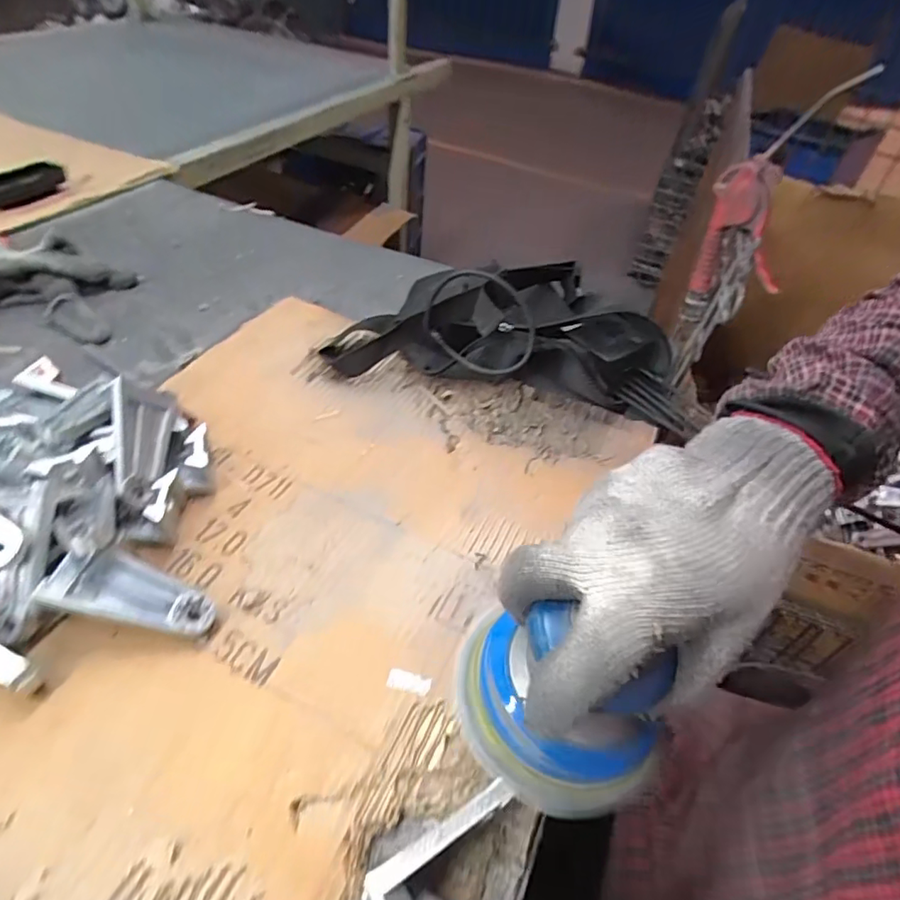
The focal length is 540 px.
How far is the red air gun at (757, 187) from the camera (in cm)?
53.0
